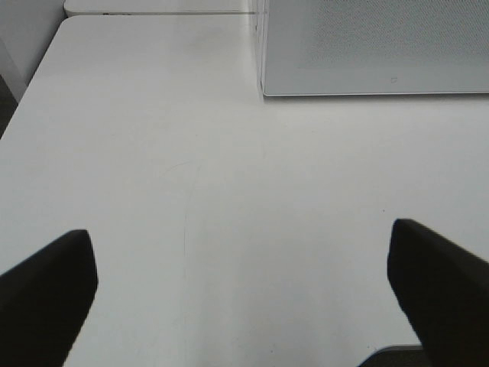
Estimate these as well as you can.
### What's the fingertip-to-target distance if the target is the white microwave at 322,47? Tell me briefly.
The Euclidean distance from the gripper fingertips to the white microwave at 322,47 is 16.2 in.

